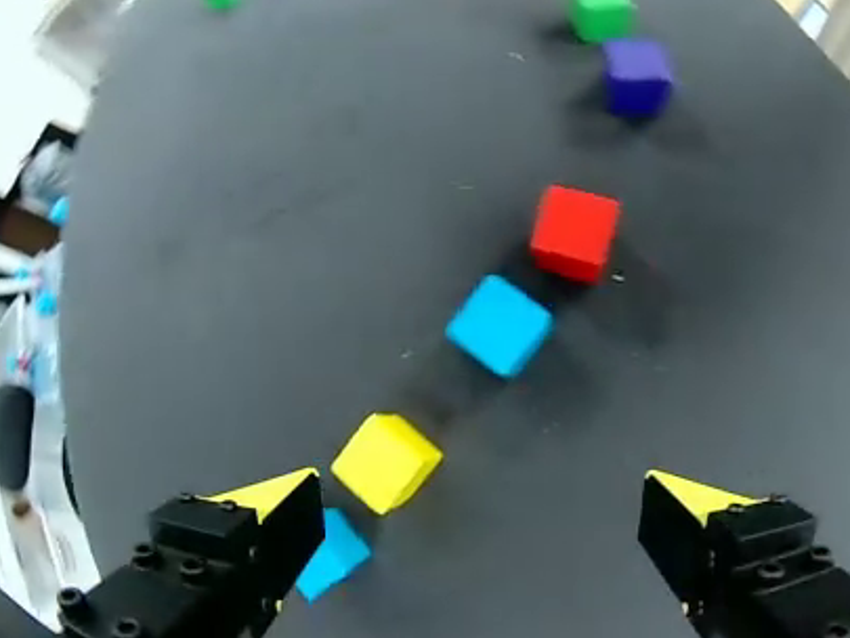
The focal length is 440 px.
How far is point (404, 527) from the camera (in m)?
0.19
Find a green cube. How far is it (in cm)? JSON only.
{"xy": [601, 3], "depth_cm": 20.1}
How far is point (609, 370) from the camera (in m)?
0.19
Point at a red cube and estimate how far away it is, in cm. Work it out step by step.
Pixel: (574, 221)
Edge pixels: (536, 225), (611, 243)
Span in the image = sqrt((611 - 536)^2 + (243 - 225)^2) = 77 px
Actual span ≈ 3.2 cm
Depth = focal length * actual span / span in the image = 440 * 3.2 / 77 = 18.3 cm
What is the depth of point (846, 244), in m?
0.18
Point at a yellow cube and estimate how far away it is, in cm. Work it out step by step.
Pixel: (387, 458)
Edge pixels: (355, 435), (417, 489)
Span in the image = sqrt((417 - 355)^2 + (489 - 435)^2) = 82 px
Actual span ≈ 3.3 cm
Depth = focal length * actual span / span in the image = 440 * 3.3 / 82 = 17.7 cm
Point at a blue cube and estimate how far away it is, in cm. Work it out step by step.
Pixel: (498, 326)
Edge pixels: (466, 300), (535, 352)
Span in the image = sqrt((535 - 466)^2 + (352 - 300)^2) = 86 px
Actual span ≈ 3.4 cm
Depth = focal length * actual span / span in the image = 440 * 3.4 / 86 = 17.4 cm
